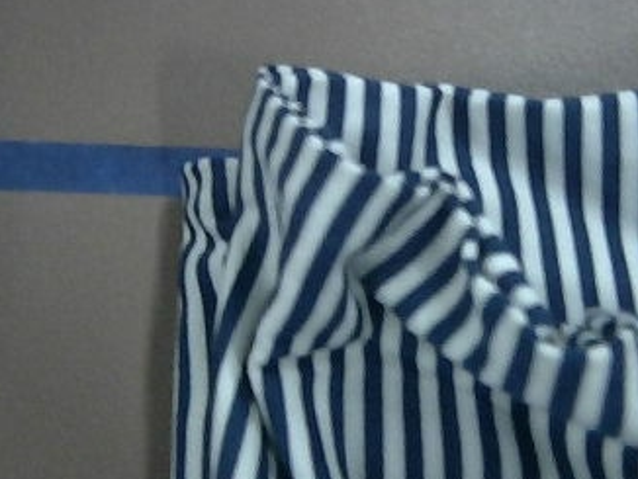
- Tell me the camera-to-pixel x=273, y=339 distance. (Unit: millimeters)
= 156
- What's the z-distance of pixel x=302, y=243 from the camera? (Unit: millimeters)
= 154
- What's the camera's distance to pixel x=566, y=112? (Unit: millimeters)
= 172
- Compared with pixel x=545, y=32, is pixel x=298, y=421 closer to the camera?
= yes
